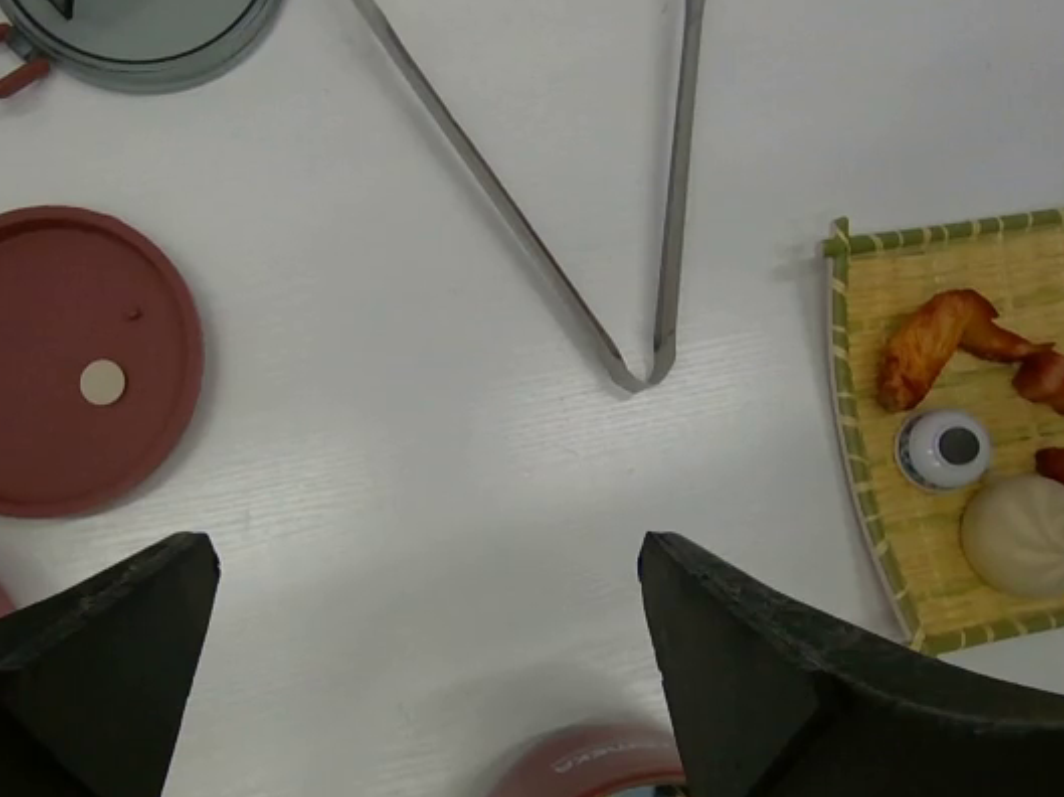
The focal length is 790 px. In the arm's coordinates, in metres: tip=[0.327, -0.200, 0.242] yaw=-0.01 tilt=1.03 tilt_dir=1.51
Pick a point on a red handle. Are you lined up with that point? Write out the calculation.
Red handle: at (7, 83)
Where the gripper would land if lowered straight down: (404, 560)
Offset right in the image: about -0.186 m
Offset up in the image: about 0.219 m
Image right, in the arm's axes = (cos(yaw), sin(yaw)) = (cos(-0.01), sin(-0.01)) = (1.000, -0.010)
Image up, in the arm's axes = (-sin(yaw), cos(yaw)) = (0.010, 1.000)
Move = offset right * image right + offset up * image up = -0.186 * (1.000, -0.010) + 0.219 * (0.010, 1.000) = (-0.184, 0.221) m
New position = tip + move = (0.327, -0.200) + (-0.184, 0.221) = (0.143, 0.021) m
Distance to move = sqrt((-0.184)^2 + 0.221^2) = 0.288 m
Lined up (within 0.02 m)? 0.288 >= 0.02, so no
